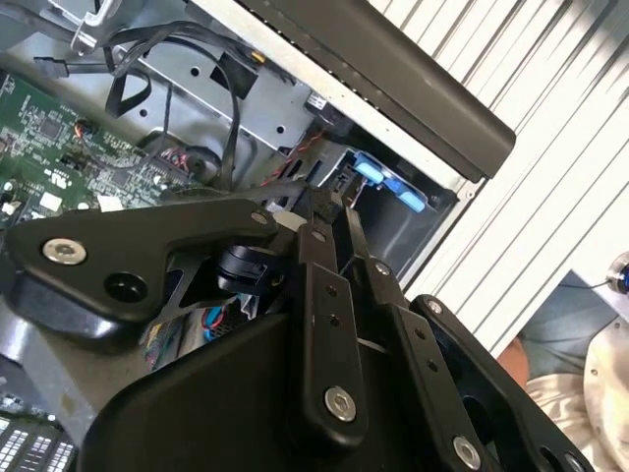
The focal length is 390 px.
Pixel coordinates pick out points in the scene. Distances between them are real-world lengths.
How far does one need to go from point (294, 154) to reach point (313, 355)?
0.681ft

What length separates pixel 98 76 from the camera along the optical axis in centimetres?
29.5

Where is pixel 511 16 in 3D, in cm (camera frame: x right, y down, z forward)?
(18.2, -20.2, 35.5)

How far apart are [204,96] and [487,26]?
0.277 meters

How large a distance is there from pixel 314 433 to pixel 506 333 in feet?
1.606

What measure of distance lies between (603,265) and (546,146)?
0.321m

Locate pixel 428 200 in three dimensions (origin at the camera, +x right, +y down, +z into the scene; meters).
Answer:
(0.066, -0.020, 0.226)

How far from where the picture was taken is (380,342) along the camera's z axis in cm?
9.8

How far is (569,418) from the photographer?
642mm

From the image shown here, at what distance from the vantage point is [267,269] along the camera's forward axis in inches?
4.24

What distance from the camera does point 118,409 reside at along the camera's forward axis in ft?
0.177

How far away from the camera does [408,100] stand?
0.189m

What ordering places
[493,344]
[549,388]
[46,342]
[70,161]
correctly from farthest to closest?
[549,388] → [493,344] → [70,161] → [46,342]

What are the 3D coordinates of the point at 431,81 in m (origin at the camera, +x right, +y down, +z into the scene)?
(0.058, -0.076, 0.190)

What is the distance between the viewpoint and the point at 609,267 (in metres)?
0.600

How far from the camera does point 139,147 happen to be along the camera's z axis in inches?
12.50

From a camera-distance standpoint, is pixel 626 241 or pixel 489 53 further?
pixel 626 241

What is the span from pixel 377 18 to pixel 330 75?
1.32 inches

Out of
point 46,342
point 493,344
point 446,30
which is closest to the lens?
point 46,342

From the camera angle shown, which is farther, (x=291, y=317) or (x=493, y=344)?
(x=493, y=344)

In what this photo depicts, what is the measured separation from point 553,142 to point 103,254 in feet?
1.477

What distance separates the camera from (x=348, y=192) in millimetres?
219

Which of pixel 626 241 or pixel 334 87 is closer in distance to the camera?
pixel 334 87
